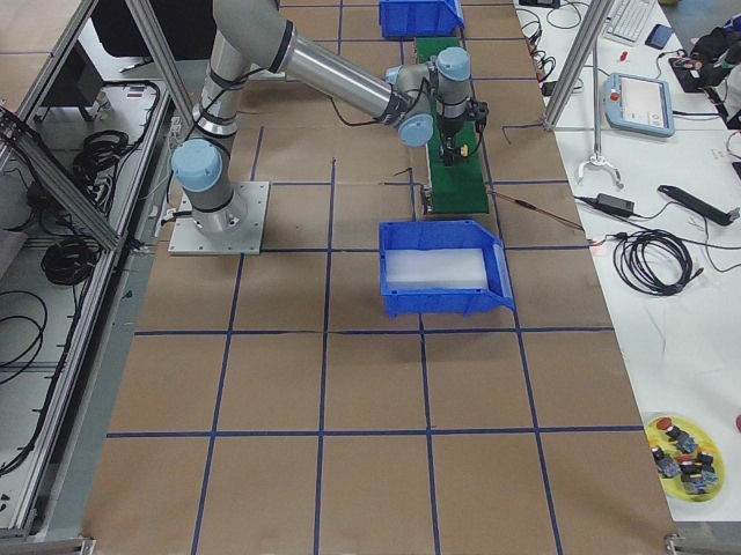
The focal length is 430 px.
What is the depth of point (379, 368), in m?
1.016
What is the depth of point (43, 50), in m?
1.587
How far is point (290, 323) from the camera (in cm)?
107.7
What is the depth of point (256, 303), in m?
1.103
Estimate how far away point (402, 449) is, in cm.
92.7
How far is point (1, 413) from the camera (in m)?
1.603
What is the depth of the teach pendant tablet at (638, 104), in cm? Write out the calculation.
Actual size ~ 24.1 cm
Edge pixels: (603, 98), (673, 110)
Size in pixels = sqrt((673 - 603)**2 + (110 - 98)**2) = 71 px
Depth = focal length * actual size / size in pixels = 430 * 24.1 / 71 = 146.0 cm
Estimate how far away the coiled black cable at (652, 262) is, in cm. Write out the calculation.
Actual size ~ 22.7 cm
Edge pixels: (614, 268), (690, 257)
Size in pixels = sqrt((690 - 614)**2 + (268 - 257)**2) = 77 px
Depth = focal length * actual size / size in pixels = 430 * 22.7 / 77 = 126.8 cm
